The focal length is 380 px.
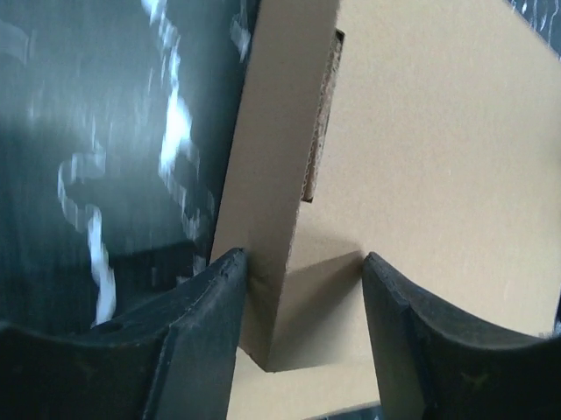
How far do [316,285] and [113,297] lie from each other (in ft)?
0.28

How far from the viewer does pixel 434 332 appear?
0.221ft

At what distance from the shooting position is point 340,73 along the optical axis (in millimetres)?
133

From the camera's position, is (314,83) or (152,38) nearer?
(314,83)

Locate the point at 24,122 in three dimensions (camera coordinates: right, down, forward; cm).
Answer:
(-8.9, -3.0, 13.8)

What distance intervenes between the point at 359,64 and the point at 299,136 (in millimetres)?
35

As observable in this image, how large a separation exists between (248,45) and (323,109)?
71 millimetres

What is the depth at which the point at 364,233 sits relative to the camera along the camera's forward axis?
0.15 m

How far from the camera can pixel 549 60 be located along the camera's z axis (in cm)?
22.0

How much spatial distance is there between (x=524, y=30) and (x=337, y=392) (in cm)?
21.5

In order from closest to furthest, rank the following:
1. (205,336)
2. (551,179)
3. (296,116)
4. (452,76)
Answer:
(205,336), (296,116), (452,76), (551,179)

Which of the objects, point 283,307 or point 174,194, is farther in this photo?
point 174,194

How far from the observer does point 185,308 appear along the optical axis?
0.09 meters

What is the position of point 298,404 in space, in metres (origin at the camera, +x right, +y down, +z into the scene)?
(0.008, 0.082, 0.159)

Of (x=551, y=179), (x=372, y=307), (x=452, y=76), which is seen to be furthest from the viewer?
(x=551, y=179)

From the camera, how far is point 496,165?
19.8 centimetres

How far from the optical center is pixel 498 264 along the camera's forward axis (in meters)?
0.21

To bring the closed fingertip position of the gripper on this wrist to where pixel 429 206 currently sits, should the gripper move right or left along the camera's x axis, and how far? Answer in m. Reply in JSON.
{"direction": "right", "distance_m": 0.059}

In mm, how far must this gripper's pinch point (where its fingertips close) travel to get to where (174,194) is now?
64

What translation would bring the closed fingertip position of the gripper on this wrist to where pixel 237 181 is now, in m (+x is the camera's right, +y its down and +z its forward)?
(-0.027, -0.031, 0.018)

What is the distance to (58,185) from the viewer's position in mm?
146

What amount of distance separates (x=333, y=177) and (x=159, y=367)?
91 mm

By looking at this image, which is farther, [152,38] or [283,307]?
[152,38]

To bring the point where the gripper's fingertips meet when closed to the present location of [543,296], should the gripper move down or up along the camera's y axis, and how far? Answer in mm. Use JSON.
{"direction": "down", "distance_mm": 43}

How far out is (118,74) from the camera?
15.3cm

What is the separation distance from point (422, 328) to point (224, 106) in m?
0.14

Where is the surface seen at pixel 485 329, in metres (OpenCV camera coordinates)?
(0.040, 0.023, 0.070)
